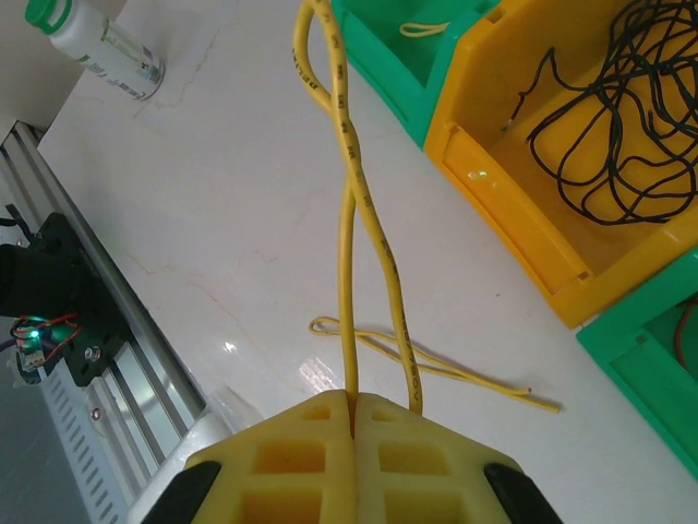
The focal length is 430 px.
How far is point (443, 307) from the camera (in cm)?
24.4
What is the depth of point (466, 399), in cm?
22.6
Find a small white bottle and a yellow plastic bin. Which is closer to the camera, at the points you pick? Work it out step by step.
Small white bottle: pixel (79, 30), depth ≈ 36.1 cm
Yellow plastic bin: pixel (582, 262), depth ≈ 17.4 cm
Compare the depths: 17.4 < 36.1
Closer to the camera: yellow plastic bin
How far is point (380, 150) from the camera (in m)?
0.289
